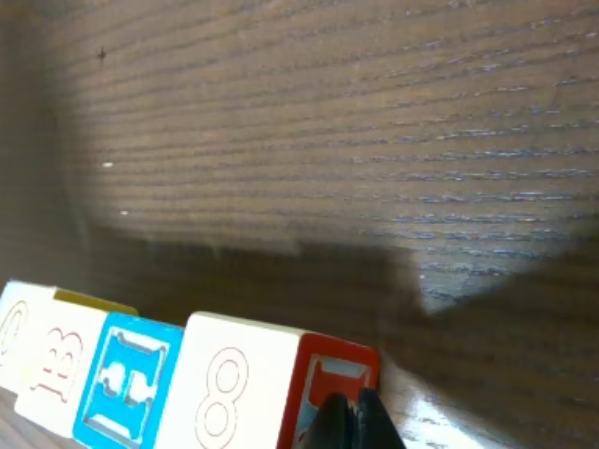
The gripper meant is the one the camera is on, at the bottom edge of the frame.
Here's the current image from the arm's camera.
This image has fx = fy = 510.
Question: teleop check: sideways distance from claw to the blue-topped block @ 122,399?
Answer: Left by 4.6 centimetres.

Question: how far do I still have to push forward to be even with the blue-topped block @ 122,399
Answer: 1.2 centimetres.

